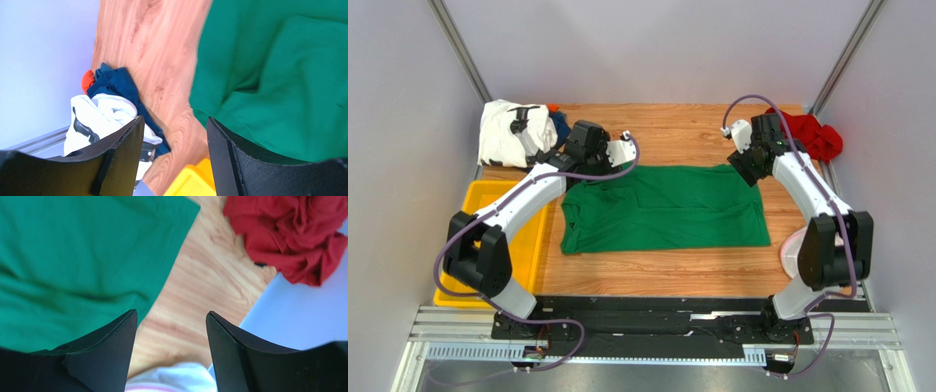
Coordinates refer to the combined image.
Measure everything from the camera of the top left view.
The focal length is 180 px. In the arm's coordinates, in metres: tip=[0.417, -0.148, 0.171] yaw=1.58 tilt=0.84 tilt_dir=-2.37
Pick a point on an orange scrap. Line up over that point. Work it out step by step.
Orange scrap: pixel (86, 80)
Spot straight below the gripper: (236, 89)
Offset right in the image ≈ -0.336 m
Offset up in the image ≈ -0.022 m (measured in the arm's xy plane; from this camera angle, the point appears above the landing spot)
Image right, in the arm's axes = (cos(yaw), sin(yaw)) = (cos(1.58), sin(1.58)) = (-0.009, 1.000)
Image up, in the arm's axes = (-sin(yaw), cos(yaw)) = (-1.000, -0.009)
Move = offset right × image right + offset up × image up = -0.336 × (-0.009, 1.000) + (-0.022) × (-1.000, -0.009) = (0.025, -0.336) m
Target = tip + move = (0.417, -0.148) + (0.025, -0.336) = (0.442, -0.484) m
Distance to move = √(0.025² + (-0.336)²) = 0.337 m
Lined up before the move (within 0.02 m)? 0.337 ≥ 0.02, so no
